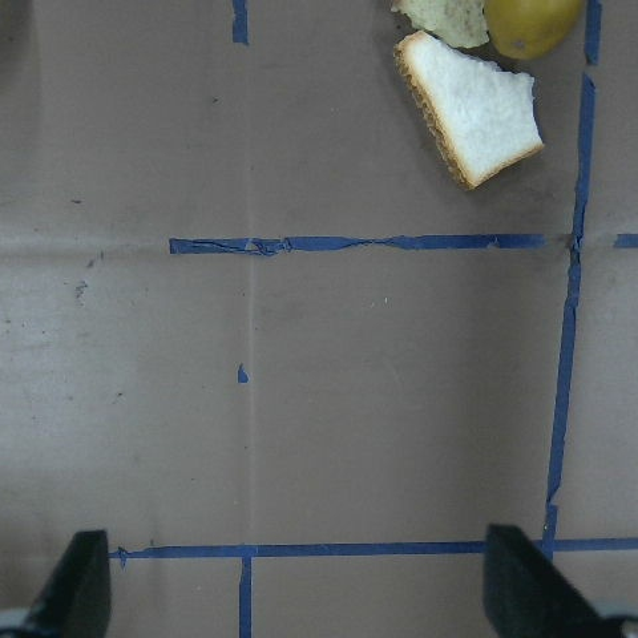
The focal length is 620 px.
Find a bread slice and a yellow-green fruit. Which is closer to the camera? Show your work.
Bread slice: at (476, 105), depth ≈ 40.9 cm
Yellow-green fruit: at (527, 27), depth ≈ 36.7 cm
Comparison: 36.7 < 40.9
Answer: yellow-green fruit
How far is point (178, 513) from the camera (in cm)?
48.0
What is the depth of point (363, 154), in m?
0.430
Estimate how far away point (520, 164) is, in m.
0.432
